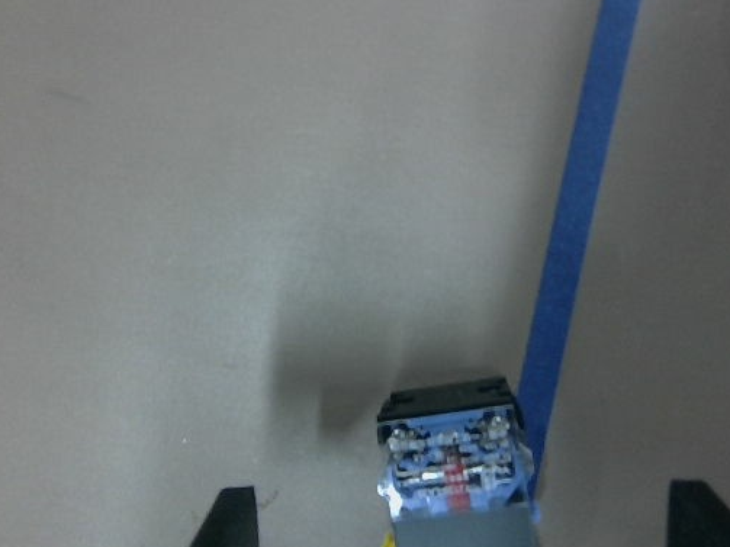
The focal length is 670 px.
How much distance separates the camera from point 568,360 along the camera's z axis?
17.2 cm

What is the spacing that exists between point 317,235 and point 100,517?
98 mm

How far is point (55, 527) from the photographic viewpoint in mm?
192

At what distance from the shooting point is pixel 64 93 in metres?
0.18

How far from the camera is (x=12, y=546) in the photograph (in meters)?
0.19

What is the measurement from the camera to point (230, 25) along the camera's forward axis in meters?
0.18

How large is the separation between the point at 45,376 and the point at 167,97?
0.271ft

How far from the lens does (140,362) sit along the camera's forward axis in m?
0.19

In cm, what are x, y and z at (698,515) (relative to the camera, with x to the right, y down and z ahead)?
(6.4, 4.7, 12.7)

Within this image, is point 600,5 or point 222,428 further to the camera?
point 222,428

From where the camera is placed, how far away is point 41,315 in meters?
0.19

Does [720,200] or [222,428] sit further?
[222,428]

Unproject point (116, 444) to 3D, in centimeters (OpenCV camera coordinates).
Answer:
(-6.7, 4.6, 18.8)

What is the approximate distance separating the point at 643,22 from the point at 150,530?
186mm

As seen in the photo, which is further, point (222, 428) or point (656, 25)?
point (222, 428)

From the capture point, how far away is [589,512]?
0.17 metres

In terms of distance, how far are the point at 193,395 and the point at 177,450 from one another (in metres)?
0.02

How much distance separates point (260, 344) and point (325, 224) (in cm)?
3.7

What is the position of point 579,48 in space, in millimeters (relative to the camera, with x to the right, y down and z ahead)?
(54, -57, 165)

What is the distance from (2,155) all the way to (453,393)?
13.6 cm

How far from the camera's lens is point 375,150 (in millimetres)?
174
